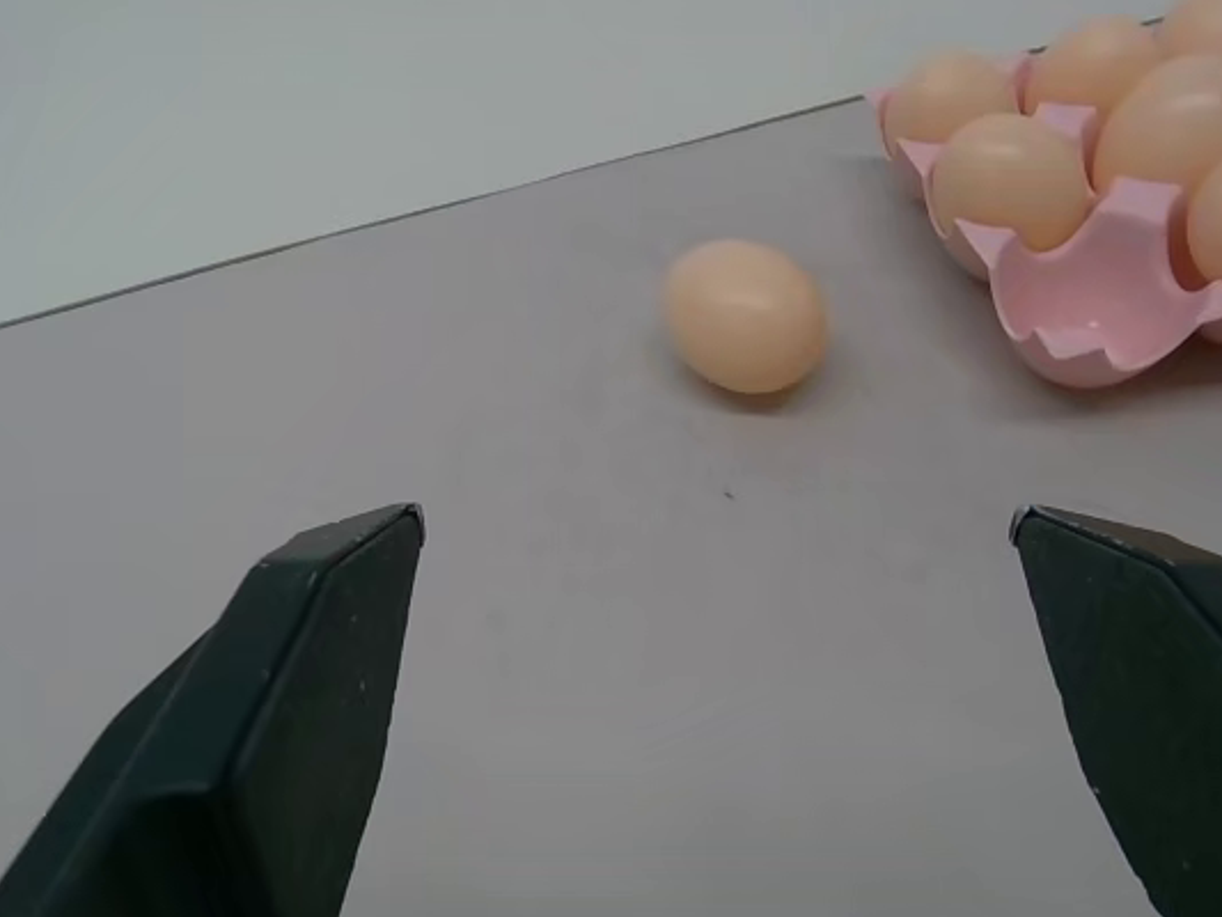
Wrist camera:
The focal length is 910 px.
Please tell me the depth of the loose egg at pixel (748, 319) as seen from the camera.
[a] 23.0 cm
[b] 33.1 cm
[a] 23.0 cm
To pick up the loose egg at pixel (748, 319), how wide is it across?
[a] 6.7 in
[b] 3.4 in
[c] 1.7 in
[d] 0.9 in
[c] 1.7 in
